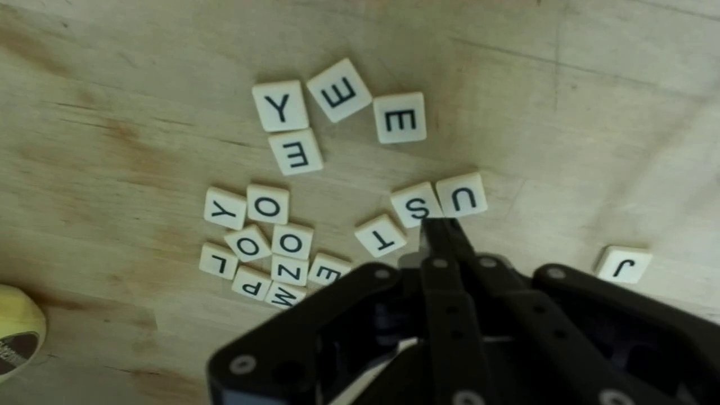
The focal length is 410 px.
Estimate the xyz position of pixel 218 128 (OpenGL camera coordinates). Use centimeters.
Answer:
(-6.1, 3.2, -17.3)

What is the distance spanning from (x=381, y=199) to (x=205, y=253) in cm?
9.7

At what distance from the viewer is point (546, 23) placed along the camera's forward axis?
0.14 meters

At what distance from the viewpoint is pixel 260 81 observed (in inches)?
6.24

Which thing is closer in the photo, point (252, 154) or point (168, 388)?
point (252, 154)

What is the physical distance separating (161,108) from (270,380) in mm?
131

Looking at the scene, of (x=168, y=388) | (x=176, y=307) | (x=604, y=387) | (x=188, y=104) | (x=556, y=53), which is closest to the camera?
(x=604, y=387)

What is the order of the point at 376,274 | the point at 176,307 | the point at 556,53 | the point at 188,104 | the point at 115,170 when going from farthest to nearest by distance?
the point at 176,307, the point at 115,170, the point at 188,104, the point at 556,53, the point at 376,274

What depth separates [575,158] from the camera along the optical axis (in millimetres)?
163

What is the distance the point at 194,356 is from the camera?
0.28 metres

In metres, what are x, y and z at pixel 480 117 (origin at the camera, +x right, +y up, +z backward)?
(0.045, 0.033, -0.157)

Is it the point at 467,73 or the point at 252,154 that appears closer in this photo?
the point at 467,73

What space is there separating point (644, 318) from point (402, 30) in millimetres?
112

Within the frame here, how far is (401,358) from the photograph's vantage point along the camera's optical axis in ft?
0.30

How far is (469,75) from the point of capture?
149 millimetres

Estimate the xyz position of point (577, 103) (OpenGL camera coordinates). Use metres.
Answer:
(0.078, 0.037, -0.151)

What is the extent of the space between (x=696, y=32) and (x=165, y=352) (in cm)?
32.0

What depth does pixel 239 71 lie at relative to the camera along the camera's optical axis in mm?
157

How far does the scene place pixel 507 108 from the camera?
154mm

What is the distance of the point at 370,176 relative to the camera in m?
0.18

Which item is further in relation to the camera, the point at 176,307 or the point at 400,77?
the point at 176,307

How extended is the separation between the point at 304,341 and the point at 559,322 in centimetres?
5.7

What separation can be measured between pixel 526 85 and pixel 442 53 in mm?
33
